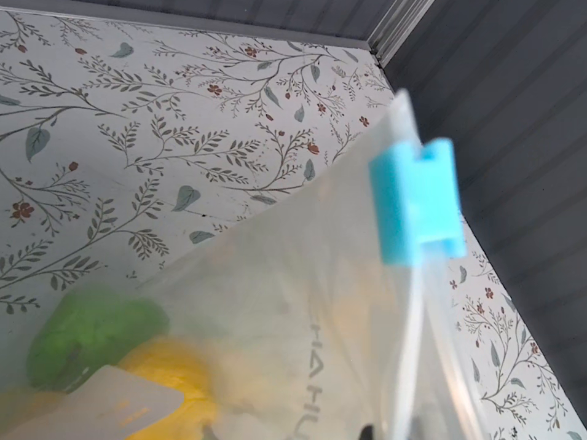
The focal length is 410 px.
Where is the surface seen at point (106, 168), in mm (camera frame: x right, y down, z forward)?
(-156, -43, 402)

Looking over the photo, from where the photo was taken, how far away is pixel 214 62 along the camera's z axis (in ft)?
1.695

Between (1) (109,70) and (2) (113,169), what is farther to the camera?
(1) (109,70)

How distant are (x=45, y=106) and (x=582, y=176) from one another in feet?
2.001

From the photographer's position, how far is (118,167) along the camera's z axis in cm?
40.6

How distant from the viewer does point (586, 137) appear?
0.488m

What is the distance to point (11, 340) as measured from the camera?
0.319 meters

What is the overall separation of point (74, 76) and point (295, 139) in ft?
0.729

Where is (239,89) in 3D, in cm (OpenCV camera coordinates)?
(-5.9, -14.6, 51.4)

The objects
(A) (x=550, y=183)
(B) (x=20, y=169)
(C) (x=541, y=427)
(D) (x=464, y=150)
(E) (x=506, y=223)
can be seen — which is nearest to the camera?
(B) (x=20, y=169)

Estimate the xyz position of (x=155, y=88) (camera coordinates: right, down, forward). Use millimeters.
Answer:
(-135, -127, 465)

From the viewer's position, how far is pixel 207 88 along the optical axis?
1.622ft

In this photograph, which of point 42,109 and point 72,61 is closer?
point 42,109

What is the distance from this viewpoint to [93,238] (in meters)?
0.370

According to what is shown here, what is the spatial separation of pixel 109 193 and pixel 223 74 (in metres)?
0.198

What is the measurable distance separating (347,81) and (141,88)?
0.965ft

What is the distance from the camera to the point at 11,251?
0.343 m

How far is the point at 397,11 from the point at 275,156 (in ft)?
1.261

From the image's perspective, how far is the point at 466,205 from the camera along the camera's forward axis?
0.664 m

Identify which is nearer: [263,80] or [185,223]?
[185,223]

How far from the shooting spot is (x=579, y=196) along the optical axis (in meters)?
0.507

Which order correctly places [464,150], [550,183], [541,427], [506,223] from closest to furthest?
[541,427], [550,183], [506,223], [464,150]

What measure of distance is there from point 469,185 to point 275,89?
1.145ft
